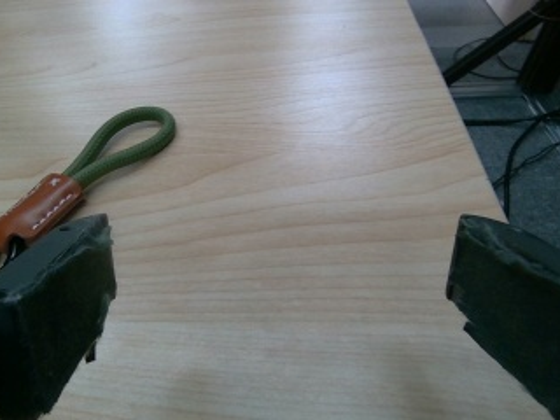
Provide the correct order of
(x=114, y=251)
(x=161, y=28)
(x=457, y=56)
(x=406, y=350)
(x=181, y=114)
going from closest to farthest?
(x=406, y=350)
(x=114, y=251)
(x=181, y=114)
(x=161, y=28)
(x=457, y=56)

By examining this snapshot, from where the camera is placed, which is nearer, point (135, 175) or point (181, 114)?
point (135, 175)

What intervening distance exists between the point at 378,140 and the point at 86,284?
0.482ft

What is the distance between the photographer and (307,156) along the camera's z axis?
179 millimetres

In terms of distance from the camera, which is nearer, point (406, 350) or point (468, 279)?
point (468, 279)

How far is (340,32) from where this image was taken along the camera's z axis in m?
0.256

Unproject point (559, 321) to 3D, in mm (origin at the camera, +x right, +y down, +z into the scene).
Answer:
(47, 19, 67)

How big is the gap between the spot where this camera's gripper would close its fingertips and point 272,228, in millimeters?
40

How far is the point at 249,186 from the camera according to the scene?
0.168 meters

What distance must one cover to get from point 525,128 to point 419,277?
4.089 feet

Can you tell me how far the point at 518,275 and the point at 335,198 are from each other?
92 mm

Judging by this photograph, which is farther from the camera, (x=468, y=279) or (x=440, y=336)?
(x=440, y=336)

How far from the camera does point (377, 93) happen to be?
209 mm

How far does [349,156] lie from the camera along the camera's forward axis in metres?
0.177

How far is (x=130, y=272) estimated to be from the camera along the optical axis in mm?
141

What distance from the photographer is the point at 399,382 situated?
0.114 metres

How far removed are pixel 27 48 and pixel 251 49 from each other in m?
0.175

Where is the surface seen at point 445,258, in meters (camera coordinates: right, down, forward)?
(0.059, 0.017, 0.142)

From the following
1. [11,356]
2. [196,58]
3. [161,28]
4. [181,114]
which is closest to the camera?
[11,356]

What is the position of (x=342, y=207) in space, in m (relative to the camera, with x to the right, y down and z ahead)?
(0.025, -0.001, 0.158)

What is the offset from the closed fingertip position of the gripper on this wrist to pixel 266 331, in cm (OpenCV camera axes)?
(-0.4, 3.2, 1.2)

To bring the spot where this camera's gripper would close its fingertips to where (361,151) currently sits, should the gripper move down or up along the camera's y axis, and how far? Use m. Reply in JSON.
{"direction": "up", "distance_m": 0.036}

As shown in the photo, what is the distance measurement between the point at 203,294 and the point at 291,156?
0.256ft

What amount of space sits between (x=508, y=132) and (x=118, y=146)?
1.231m

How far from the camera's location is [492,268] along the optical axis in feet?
0.261

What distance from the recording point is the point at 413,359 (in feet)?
0.389

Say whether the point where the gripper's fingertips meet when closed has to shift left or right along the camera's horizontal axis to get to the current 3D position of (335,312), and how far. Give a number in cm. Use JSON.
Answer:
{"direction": "right", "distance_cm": 1.9}
